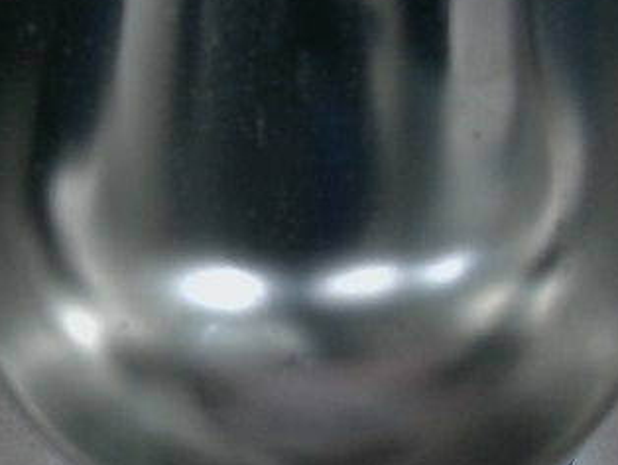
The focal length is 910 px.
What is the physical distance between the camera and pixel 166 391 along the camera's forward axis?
0.11 m

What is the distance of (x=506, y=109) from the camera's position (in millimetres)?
124

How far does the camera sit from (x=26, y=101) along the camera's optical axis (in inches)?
4.55

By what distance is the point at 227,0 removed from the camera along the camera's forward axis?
0.12 metres

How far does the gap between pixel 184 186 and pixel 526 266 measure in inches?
1.80

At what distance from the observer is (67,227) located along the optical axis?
11.4 cm

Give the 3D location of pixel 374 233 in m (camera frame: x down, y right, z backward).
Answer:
(0.000, 0.008, -0.119)

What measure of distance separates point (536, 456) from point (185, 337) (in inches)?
1.83

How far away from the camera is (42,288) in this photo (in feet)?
0.36

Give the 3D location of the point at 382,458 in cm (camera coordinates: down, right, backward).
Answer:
(2.7, 0.9, -11.1)

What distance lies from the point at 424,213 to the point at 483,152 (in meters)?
0.01

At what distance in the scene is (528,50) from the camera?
126 millimetres

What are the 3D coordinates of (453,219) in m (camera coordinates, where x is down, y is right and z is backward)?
(-0.002, 0.019, -0.121)

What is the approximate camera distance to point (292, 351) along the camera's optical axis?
0.375ft

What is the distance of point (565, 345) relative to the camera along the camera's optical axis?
0.12 m

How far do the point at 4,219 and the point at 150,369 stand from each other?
0.087ft

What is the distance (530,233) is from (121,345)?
5.5 centimetres

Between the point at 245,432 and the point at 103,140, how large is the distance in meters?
0.04
